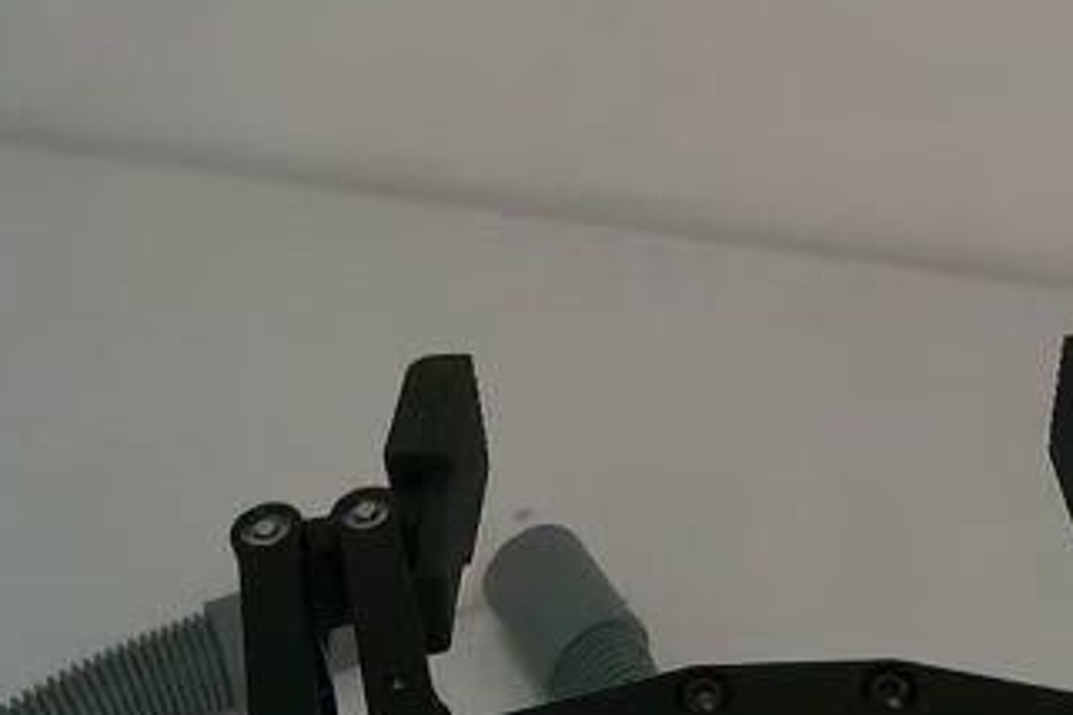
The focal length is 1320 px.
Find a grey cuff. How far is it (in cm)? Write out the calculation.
Position in the image: (559, 596)
Edge pixels: (504, 643), (612, 589)
Size in pixels = √((612 − 504)² + (643 − 589)²) = 121 px
True size ≈ 2.9 cm
Distance = focal length × true size ÷ size in pixels = 1320 × 2.9 ÷ 121 = 31.6 cm
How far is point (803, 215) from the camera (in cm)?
47.2
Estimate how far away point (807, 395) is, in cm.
40.4
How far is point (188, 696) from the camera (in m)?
0.291
